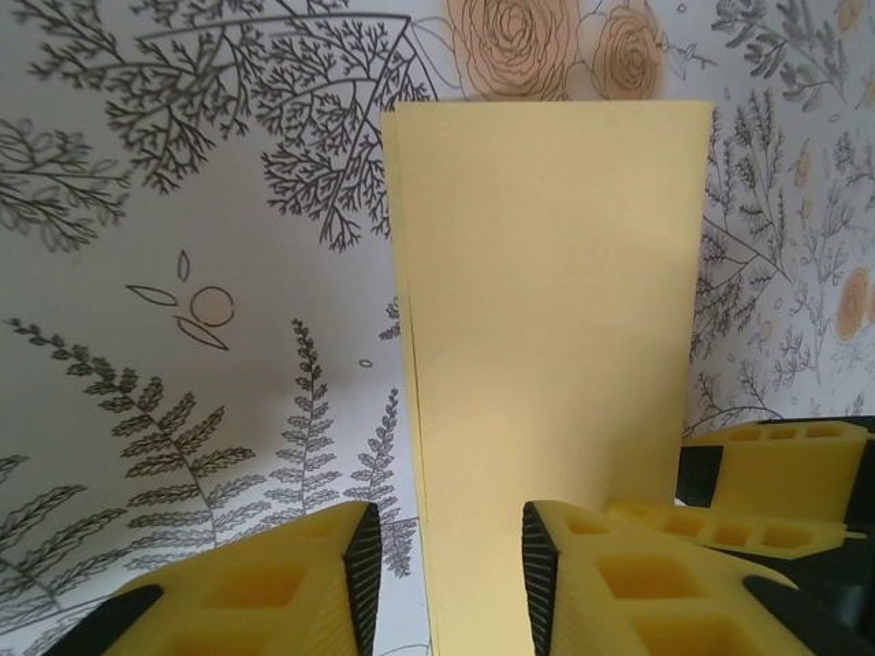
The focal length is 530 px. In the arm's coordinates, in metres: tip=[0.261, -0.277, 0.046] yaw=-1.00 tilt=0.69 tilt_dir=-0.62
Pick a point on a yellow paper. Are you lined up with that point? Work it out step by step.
Yellow paper: pixel (548, 219)
Spot straight below the gripper: (364, 460)
Error right in the image ≈ 0.047 m
Error up in the image ≈ 0.052 m
Image right, in the arm's axes = (cos(yaw), sin(yaw)) = (cos(-1.00), sin(-1.00)) = (0.540, -0.841)
Image up, in the arm's axes = (-sin(yaw), cos(yaw)) = (0.841, 0.540)
Move = error right × image right + error up × image up = 0.047 × (0.540, -0.841) + 0.052 × (0.841, 0.540) = (0.069, -0.011) m
Goal = tip + move = (0.261, -0.277) + (0.069, -0.011) = (0.330, -0.288) m
Distance to move = √(0.069² + (-0.011)²) = 0.070 m
Lined up (within 0.02 m)? 0.070 ≥ 0.02, so no
